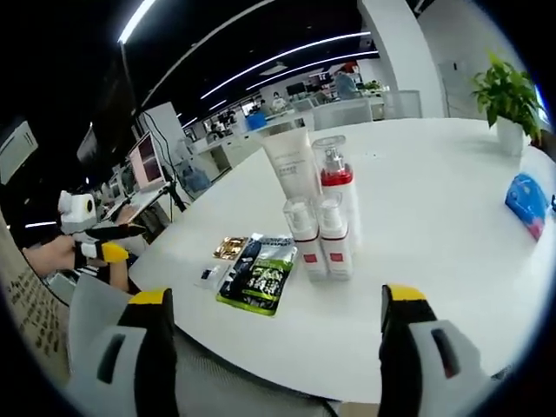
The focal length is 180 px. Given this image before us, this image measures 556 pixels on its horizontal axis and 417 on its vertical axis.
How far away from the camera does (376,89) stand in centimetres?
345.1

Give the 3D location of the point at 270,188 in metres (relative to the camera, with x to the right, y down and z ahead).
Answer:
(-0.018, -0.061, 0.562)

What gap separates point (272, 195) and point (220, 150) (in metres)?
3.334

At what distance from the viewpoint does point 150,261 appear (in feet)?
1.469

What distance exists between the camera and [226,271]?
1.041 feet

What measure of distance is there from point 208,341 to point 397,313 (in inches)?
9.85

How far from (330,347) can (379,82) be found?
5592 millimetres

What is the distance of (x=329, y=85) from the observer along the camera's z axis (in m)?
3.820

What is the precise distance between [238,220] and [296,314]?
31.0 centimetres

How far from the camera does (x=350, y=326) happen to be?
16.2cm

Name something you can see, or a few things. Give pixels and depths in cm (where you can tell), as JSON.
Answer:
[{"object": "white round table", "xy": [417, 192], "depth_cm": 29.2}, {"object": "blue packet", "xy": [526, 201]}, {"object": "small clear packet", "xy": [211, 275]}, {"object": "gold sachet", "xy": [229, 248], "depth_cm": 37.4}, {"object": "green-black pouch", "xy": [259, 274], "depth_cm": 28.0}, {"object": "red collar", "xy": [335, 177], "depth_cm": 19.5}]

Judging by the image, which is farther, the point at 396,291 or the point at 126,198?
the point at 126,198

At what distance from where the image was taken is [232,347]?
0.184m

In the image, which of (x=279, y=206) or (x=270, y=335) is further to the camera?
(x=279, y=206)

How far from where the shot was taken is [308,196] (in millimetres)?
228

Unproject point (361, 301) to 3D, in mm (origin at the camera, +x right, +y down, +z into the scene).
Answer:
(103, 113, 183)

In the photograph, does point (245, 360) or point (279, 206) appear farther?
point (279, 206)

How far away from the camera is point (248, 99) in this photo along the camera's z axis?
4927mm
